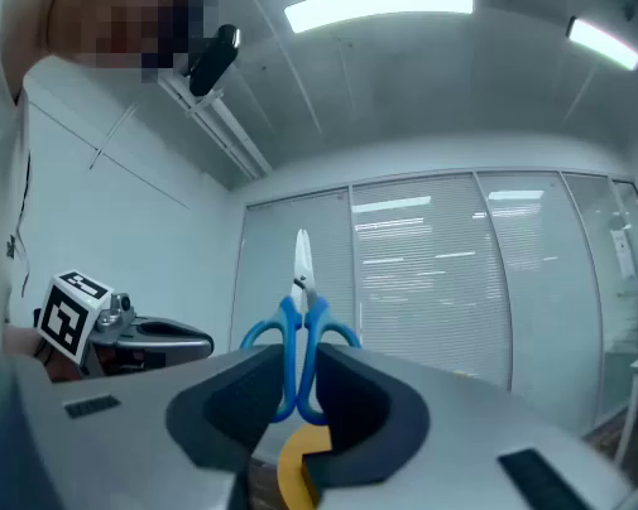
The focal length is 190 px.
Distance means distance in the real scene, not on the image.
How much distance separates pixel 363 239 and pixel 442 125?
1.39m

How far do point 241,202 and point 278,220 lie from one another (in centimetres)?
54.4

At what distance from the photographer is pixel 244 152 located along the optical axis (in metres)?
1.62

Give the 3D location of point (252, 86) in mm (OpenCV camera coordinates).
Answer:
(-660, -1799, 1536)

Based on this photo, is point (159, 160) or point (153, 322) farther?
point (159, 160)

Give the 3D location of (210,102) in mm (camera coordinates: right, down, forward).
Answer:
(-758, -1115, 1019)

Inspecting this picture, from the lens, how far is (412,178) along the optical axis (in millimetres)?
1411

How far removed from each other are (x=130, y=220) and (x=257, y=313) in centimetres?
119.6

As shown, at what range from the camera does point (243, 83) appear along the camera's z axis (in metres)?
1.39

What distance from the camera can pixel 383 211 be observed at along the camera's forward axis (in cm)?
143.3

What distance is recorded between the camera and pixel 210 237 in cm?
164.5

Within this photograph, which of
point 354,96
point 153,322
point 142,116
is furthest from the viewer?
point 354,96

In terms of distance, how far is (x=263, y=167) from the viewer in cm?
177.1

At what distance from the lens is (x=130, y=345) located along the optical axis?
0.12 metres

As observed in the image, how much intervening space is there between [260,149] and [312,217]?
1241 millimetres

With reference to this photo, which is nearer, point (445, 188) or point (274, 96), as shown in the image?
point (445, 188)

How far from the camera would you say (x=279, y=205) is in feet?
5.68
